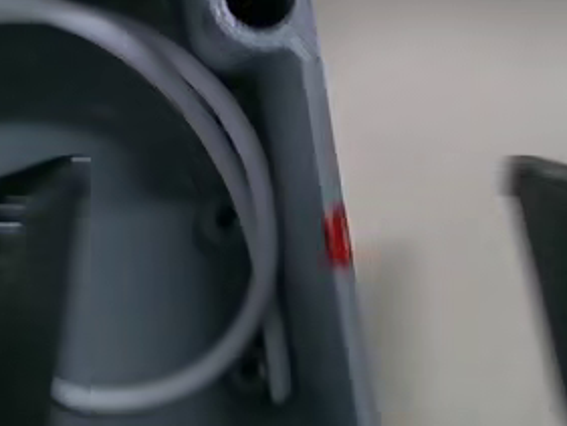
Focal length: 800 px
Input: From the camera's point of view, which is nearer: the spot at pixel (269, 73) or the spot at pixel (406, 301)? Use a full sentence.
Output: The spot at pixel (269, 73) and the spot at pixel (406, 301) differ in depth, and the closer of them is the spot at pixel (269, 73).
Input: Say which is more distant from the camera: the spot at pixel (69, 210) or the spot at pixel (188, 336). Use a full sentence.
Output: Looking at the spot at pixel (69, 210) and the spot at pixel (188, 336), the one further back is the spot at pixel (188, 336).
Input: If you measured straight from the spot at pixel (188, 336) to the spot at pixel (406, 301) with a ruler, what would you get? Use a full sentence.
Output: As the crow flies, the spot at pixel (188, 336) to the spot at pixel (406, 301) is 0.030 m.
